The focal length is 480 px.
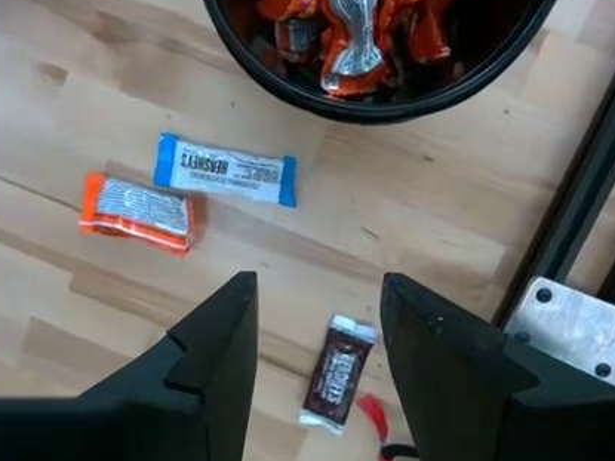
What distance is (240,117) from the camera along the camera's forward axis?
309mm

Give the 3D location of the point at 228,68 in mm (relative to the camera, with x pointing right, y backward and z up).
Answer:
(-50, -304, 103)

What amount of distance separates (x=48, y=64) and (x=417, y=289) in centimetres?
31.0

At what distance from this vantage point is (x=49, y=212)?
325 millimetres

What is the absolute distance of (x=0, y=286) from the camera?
1.105 ft

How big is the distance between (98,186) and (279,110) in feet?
0.426

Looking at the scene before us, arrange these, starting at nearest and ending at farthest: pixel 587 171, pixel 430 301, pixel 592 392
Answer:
pixel 592 392, pixel 430 301, pixel 587 171

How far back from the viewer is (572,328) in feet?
0.998

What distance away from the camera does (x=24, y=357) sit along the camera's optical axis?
34.7 centimetres

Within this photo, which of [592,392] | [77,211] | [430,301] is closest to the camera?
[592,392]

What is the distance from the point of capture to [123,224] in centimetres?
30.7

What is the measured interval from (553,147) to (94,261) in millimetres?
313

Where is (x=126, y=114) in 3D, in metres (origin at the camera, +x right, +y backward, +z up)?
(-0.119, -0.311, 0.076)

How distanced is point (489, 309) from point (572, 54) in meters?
0.168

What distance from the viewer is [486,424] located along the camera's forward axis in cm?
6.5

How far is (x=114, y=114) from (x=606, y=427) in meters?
0.322

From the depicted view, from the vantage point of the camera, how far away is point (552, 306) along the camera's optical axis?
0.302 meters

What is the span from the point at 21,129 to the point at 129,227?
0.103 m

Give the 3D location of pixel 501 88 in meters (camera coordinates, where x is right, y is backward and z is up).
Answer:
(0.120, -0.302, 0.089)

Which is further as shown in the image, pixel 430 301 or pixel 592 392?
pixel 430 301

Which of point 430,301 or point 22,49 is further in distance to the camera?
point 22,49

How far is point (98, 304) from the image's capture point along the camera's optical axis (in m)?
0.337

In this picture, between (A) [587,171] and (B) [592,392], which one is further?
(A) [587,171]
